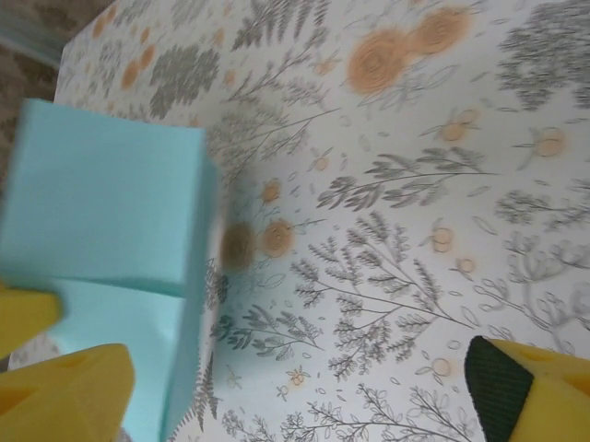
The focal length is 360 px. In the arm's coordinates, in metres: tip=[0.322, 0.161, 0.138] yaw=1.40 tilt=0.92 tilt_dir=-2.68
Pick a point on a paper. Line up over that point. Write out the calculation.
Paper: at (111, 193)
Going straight down, the gripper lands at: (445, 333)
Offset right in the image ≈ -0.136 m
Offset up in the image ≈ 0.077 m
Image right, in the arm's axes = (cos(yaw), sin(yaw)) = (cos(1.40), sin(1.40)) = (0.170, 0.985)
Image up, in the arm's axes = (-sin(yaw), cos(yaw)) = (-0.985, 0.170)
Move = offset right · image right + offset up · image up = -0.136 · (0.170, 0.985) + 0.077 · (-0.985, 0.170) = (-0.099, -0.121) m
Goal = tip + move = (0.322, 0.161) + (-0.099, -0.121) = (0.223, 0.040) m
Length of the move = √((-0.099)² + (-0.121)²) = 0.156 m
Lined up before the move (within 0.02 m)? 0.156 ≥ 0.02, so no
